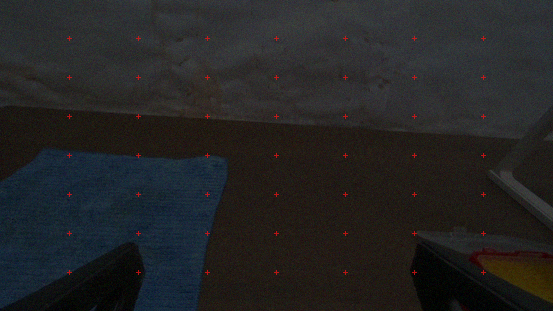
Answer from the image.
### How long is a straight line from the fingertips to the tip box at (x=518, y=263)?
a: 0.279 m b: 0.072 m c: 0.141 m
a

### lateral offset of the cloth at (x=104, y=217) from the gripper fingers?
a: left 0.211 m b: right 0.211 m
a

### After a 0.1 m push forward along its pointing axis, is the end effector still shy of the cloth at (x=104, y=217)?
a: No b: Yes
b

